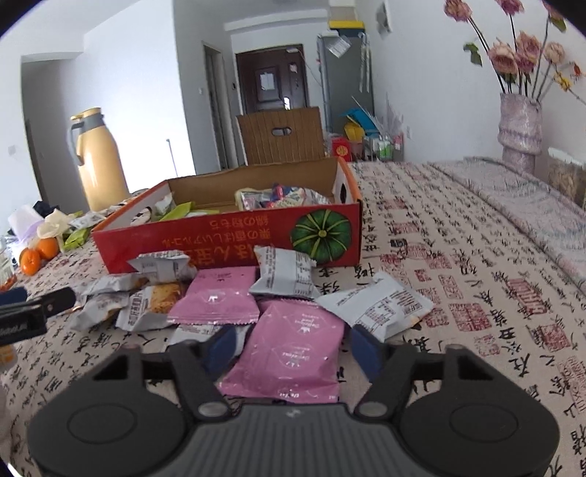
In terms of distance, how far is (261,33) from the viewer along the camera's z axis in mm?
3333

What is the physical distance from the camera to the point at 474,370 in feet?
0.219

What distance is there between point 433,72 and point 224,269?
1544 millimetres

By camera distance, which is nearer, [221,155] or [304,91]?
[221,155]

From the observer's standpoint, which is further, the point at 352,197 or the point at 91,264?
the point at 91,264

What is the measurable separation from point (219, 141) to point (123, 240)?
3648 mm

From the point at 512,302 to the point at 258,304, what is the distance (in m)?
0.235

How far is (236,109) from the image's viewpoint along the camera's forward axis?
390.7 centimetres

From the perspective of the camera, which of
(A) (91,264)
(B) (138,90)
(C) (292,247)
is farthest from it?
(B) (138,90)

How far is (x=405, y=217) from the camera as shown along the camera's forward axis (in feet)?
1.203

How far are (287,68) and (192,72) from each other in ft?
6.878

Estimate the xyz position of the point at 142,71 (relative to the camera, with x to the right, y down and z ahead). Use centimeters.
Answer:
(-162.6, -207.2, 201.6)

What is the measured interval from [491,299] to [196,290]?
270mm

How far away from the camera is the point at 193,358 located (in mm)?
78

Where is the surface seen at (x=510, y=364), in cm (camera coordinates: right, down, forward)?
(15.9, 7.3, 14.4)

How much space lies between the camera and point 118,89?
209.9cm

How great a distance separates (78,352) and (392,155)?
2.114 m

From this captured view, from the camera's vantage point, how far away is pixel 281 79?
3.888m

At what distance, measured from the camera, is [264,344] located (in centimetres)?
17.1

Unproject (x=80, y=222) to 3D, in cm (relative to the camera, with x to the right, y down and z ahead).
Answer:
(-47.8, -9.6, 46.4)

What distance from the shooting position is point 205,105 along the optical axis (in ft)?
9.321

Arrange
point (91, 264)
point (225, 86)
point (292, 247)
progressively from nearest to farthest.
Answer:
point (292, 247) < point (91, 264) < point (225, 86)

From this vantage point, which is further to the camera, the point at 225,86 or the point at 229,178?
the point at 225,86
